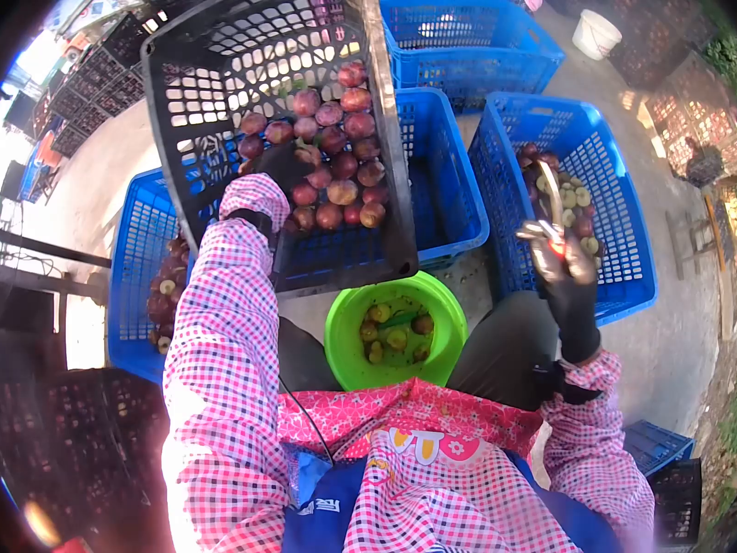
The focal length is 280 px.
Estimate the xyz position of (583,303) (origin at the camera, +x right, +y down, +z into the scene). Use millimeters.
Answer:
(226, 27, 234)

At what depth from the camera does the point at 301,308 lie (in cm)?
79.8

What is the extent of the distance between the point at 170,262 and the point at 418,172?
2.747ft

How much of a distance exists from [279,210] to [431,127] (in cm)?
44.3

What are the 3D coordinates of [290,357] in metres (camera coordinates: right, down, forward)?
(-0.143, 0.145, 0.486)

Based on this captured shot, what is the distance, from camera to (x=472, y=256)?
746mm

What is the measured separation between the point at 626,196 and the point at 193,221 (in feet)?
3.054

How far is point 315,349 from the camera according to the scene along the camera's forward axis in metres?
0.529

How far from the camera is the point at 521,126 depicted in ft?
1.946

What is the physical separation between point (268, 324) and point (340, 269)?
0.655 feet

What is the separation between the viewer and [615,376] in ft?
0.690

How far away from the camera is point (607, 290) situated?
582mm

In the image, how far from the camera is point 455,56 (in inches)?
21.60

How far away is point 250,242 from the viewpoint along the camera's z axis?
1.018 feet

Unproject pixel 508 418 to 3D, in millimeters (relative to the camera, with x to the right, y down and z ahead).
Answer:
(201, 207, 336)

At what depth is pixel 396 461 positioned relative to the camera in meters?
0.236

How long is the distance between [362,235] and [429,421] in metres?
0.368

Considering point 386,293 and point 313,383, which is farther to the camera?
point 386,293

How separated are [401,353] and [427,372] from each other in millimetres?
91
